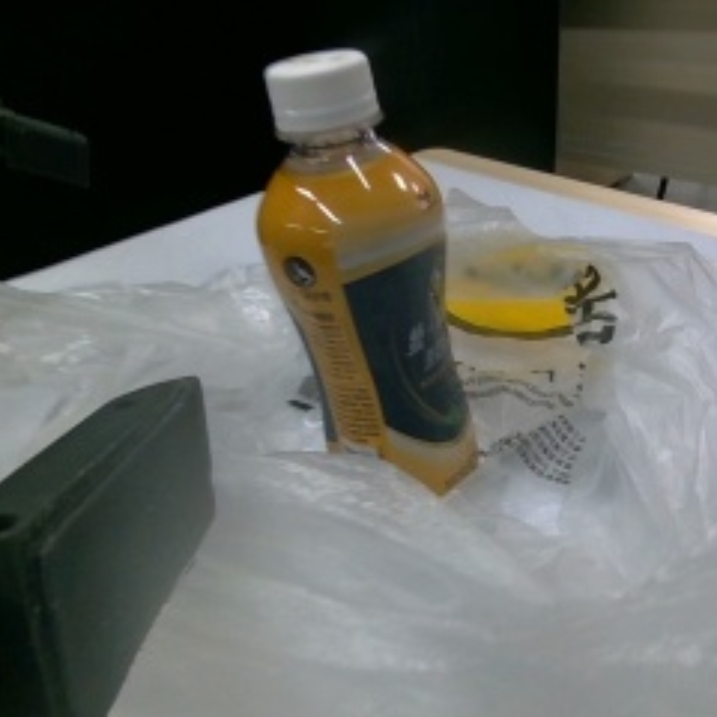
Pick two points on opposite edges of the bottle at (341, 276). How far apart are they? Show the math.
Actual size: about 5.2 cm
Opposite edges: (276, 285), (442, 263)
Size in the image = sqrt((442 - 276)^2 + (285 - 263)^2) = 167 px
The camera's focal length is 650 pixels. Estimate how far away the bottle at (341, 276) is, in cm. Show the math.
Depth = focal length * actual size / size in the image = 650 * 5.2 / 167 = 20.2 cm
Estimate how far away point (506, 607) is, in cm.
21.2
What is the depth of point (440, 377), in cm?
22.8
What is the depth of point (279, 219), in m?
0.186
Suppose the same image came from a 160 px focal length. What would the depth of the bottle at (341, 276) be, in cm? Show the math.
Depth = focal length * actual size / size in the image = 160 * 5.2 / 167 = 5.0 cm
